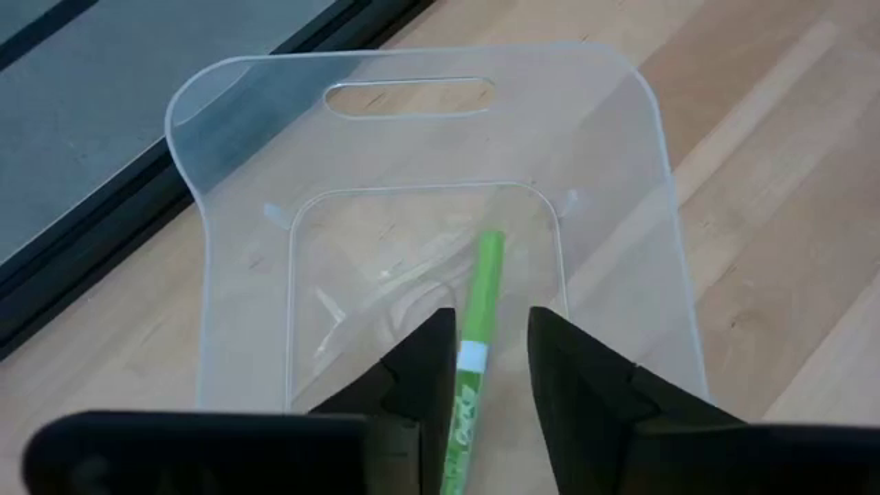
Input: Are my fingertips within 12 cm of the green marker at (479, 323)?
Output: yes
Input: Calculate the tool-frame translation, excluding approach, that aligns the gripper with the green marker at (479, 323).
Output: right: 0.3 cm, down: 2.9 cm
